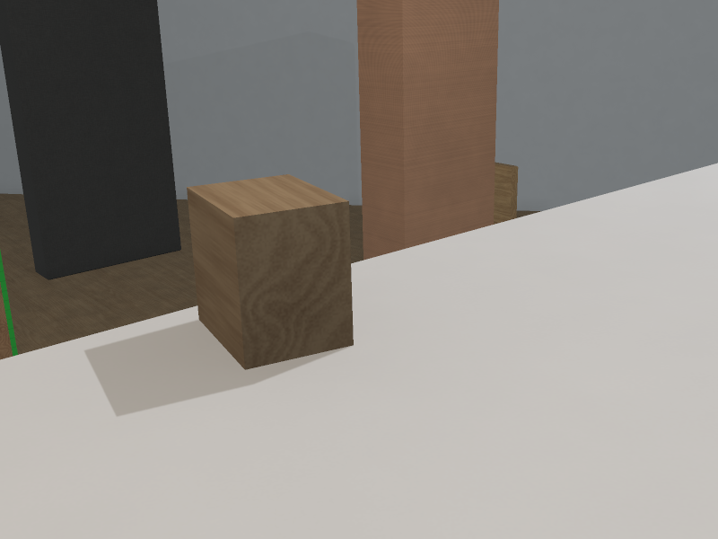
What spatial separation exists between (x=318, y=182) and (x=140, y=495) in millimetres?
3547

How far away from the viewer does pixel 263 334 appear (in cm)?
19.7

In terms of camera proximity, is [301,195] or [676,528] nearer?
[676,528]

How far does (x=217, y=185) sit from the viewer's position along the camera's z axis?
21.8 centimetres

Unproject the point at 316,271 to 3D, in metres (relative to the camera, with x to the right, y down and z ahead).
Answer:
(-0.010, 0.001, 0.199)

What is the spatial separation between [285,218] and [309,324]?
27 millimetres

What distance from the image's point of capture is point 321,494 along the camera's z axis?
0.147 metres

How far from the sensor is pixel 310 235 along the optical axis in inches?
7.69

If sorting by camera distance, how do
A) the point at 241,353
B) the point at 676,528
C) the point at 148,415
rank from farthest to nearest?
1. the point at 241,353
2. the point at 148,415
3. the point at 676,528

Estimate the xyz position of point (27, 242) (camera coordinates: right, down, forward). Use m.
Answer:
(-1.282, -0.102, 3.220)

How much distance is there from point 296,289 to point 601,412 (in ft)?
0.243

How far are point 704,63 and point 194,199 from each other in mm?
3322

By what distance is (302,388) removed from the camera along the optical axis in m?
0.187

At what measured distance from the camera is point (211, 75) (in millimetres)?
3631

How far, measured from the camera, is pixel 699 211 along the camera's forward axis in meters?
0.324

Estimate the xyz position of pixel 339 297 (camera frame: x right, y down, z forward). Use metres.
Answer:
(-0.005, 0.007, 0.203)

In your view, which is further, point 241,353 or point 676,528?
point 241,353

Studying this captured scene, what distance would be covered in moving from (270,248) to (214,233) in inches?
0.69

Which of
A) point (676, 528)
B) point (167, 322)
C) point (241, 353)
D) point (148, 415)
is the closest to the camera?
point (676, 528)

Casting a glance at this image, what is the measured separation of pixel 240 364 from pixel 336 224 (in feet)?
0.133

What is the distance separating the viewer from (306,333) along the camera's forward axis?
202mm

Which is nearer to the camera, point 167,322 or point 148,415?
point 148,415

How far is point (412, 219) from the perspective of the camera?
1.344m
